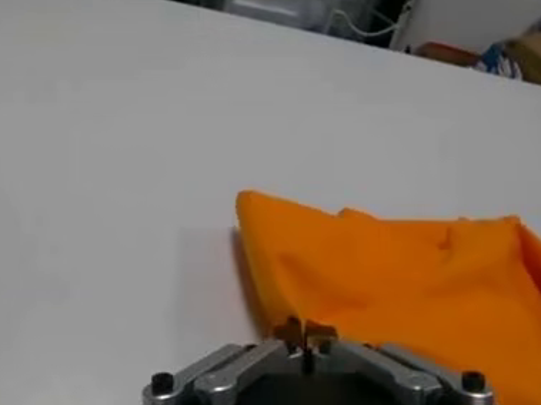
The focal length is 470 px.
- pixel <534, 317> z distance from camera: 30.6 cm
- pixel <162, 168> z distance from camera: 32.6 cm
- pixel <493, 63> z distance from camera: 222.4 cm
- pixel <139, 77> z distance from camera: 40.2 cm
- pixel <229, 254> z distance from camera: 28.7 cm
